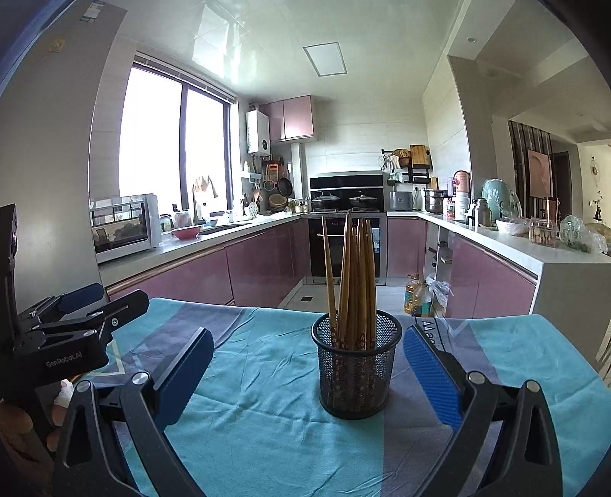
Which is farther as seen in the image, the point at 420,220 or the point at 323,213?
the point at 323,213

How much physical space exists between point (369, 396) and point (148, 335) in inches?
16.75

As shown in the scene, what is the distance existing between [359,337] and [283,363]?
0.144 metres

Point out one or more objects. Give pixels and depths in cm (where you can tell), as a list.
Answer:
- brown wooden chopsticks (353, 282): 25.5 cm
- teal-and-grey cloth (267, 382): 28.5 cm
- black wire-mesh cylindrical holder (357, 372)

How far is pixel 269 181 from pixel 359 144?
1.254m

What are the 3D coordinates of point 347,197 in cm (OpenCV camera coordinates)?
(47.7, -78.7, 262.3)

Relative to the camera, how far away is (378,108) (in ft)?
8.002

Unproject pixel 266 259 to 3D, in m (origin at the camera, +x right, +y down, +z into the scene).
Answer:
(-0.302, -0.039, 1.784)

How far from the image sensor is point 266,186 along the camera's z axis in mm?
2824

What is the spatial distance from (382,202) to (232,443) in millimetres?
2767

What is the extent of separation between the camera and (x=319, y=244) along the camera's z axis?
2.556m

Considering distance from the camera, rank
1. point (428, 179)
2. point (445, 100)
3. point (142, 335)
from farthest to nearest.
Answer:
point (428, 179) → point (445, 100) → point (142, 335)

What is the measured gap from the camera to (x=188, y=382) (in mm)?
79

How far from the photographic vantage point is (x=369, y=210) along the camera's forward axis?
244.3 cm

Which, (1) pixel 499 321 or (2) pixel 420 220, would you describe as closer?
(1) pixel 499 321

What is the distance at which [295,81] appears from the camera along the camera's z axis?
78.34 inches

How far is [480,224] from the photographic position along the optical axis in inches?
37.48

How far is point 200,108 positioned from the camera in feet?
5.780
